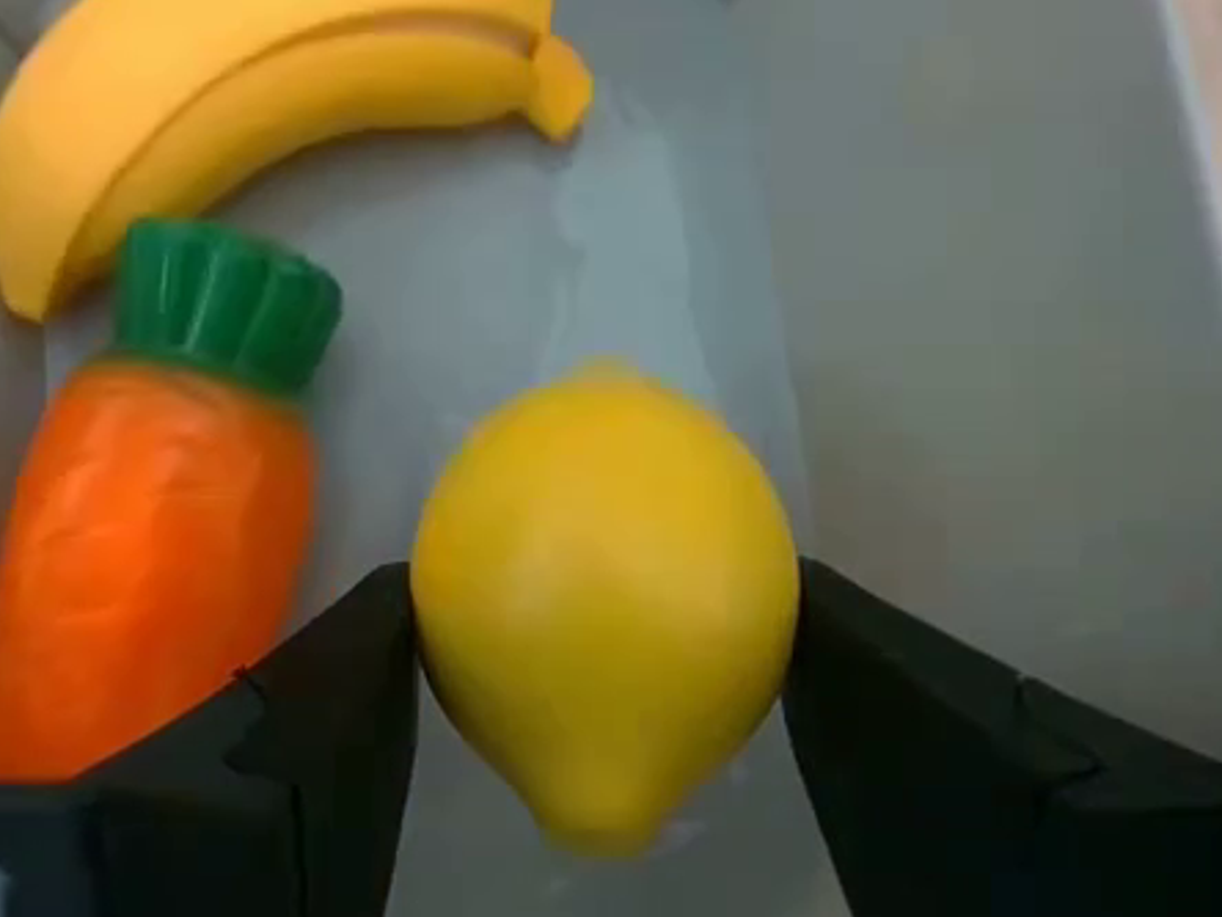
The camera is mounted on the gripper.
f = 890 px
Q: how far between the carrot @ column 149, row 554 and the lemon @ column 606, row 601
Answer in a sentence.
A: A straight line from the carrot @ column 149, row 554 to the lemon @ column 606, row 601 would be 5.8 centimeters long.
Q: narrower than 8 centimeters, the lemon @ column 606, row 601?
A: yes
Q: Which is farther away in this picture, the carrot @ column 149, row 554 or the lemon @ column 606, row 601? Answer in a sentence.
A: Ranking the carrot @ column 149, row 554 and the lemon @ column 606, row 601 by depth, the farther comes out as the carrot.
